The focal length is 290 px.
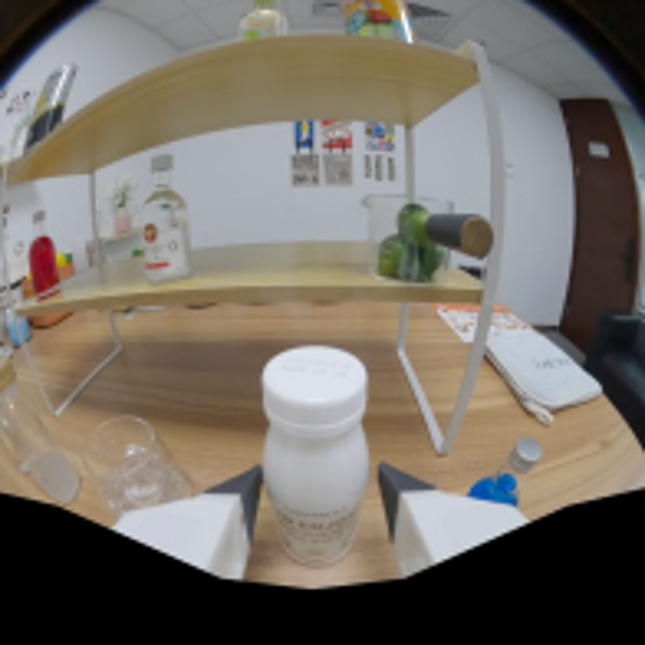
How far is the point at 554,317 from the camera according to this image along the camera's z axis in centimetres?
215.9

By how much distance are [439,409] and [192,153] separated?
2.208 metres

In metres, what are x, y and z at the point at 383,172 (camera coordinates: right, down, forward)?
(0.425, -1.034, 1.763)

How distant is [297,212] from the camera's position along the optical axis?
6.170 feet

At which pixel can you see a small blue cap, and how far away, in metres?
[495,488], 0.128 metres

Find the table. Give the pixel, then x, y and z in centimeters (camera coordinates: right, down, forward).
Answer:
[208,373], at (-15.4, 6.9, 36.6)

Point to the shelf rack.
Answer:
(274, 93)

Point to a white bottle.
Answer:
(314, 455)

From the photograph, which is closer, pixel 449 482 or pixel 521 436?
pixel 449 482

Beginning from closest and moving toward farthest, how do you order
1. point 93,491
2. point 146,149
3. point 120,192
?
1. point 93,491
2. point 146,149
3. point 120,192

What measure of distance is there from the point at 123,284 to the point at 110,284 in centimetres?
2.2

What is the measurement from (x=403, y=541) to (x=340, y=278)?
0.502ft

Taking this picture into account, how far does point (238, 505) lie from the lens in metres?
0.083

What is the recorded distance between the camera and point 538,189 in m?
1.704

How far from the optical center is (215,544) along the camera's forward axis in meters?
0.055

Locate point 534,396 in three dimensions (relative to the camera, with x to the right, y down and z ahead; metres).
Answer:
(0.259, 0.087, 0.269)

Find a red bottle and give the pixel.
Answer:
(44, 268)

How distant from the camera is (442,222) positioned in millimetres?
130

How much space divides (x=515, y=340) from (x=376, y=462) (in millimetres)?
335

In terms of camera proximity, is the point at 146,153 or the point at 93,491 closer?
the point at 93,491

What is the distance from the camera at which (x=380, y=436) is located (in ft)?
0.868

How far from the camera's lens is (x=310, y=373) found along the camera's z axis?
3.68 inches
